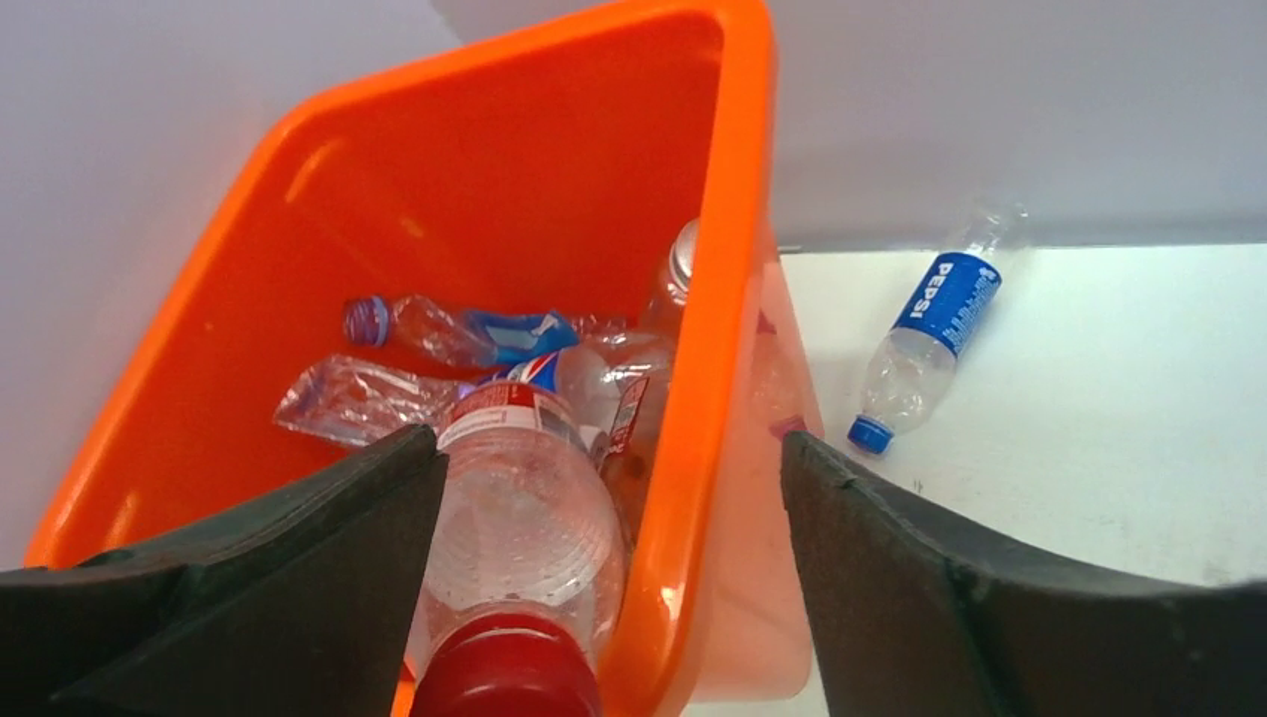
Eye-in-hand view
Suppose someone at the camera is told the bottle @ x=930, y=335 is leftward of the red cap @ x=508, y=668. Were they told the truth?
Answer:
No.
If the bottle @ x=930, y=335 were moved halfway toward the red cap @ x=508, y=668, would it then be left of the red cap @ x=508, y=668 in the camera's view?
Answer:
No.
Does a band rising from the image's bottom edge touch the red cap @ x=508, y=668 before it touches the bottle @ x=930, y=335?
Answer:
Yes.
